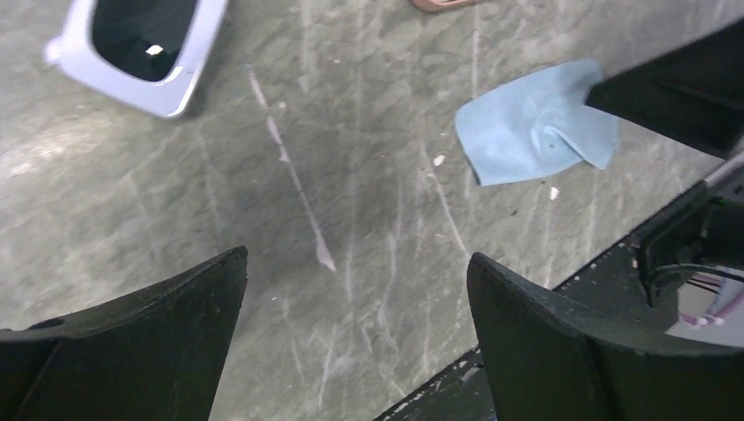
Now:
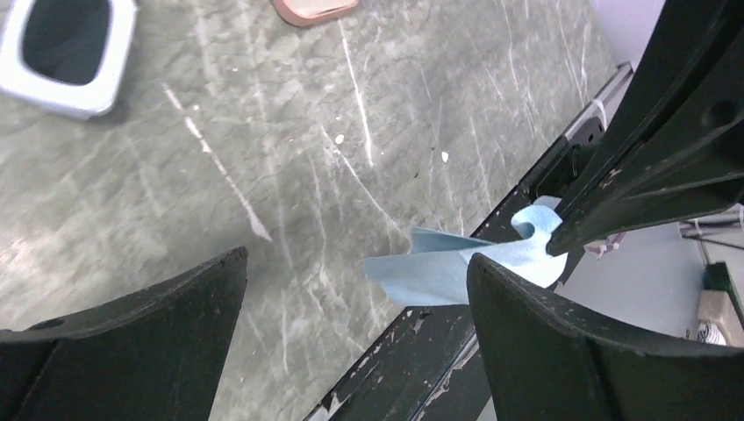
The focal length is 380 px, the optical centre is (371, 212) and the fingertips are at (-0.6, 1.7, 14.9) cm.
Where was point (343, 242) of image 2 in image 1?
[412, 281]
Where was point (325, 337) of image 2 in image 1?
[368, 377]
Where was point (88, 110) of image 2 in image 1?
[156, 113]
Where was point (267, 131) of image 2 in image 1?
[357, 142]
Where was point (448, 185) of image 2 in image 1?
[547, 228]
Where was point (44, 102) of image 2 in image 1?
[110, 95]
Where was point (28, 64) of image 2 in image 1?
[98, 50]
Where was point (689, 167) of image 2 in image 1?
out of view
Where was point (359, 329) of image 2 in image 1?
[405, 373]
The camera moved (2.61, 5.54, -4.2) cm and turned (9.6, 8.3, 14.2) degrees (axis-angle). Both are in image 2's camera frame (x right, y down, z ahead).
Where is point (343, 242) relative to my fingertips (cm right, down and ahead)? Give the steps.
Match in image 1: (412, 281)
Lens distortion: small
With the camera's turn undone = (412, 281) rotated by (-9.6, -8.3, -14.2) degrees = (382, 342)
Disparity in y = 342 - 242 = 100 px
Pixels from centre = 342 - 212 = 130 px
Depth = (focal length * move down - pixels from centre * move ahead) / disparity = (380 * 5.54 - 130 * (-4.2)) / 100 = (2105.2 - (-546)) / 100 = 2651.2 / 100 = 26.5 cm
Right of the camera = (x - centre x) * depth / focal length = (343 - 371) * 26.5 / 380 = -2.0 cm
Down from the camera = (y - centre y) * depth / focal length = (242 - 212) * 26.5 / 380 = 2.1 cm
Offset = (right, down, depth) - fingertips = (-2.0, 2.1, 26.5) - (-0.6, 1.7, 14.9) = (-1.4, 0.4, 11.6) cm
If I closed now, would that point be between the fingertips? no
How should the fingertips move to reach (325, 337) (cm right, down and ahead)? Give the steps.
Match in image 1: (368, 377)
Lens distortion: small
With the camera's turn undone = (368, 377) rotated by (-9.6, -8.3, -14.2) degrees = (363, 462)
Disparity in y = 462 - 337 = 125 px
Pixels from centre = 462 - 212 = 250 px
Depth = (focal length * move down - pixels from centre * move ahead) / disparity = (380 * 5.54 - 250 * (-4.2)) / 125 = (2105.2 - (-1050)) / 125 = 3155.2 / 125 = 25.2 cm
Right of the camera = (x - centre x) * depth / focal length = (325 - 371) * 25.2 / 380 = -3.1 cm
Down from the camera = (y - centre y) * depth / focal length = (337 - 212) * 25.2 / 380 = 8.3 cm
Offset = (right, down, depth) - fingertips = (-3.1, 8.3, 25.2) - (-0.6, 1.7, 14.9) = (-2.5, 6.6, 10.3) cm
If I closed now, would that point be between the fingertips? no
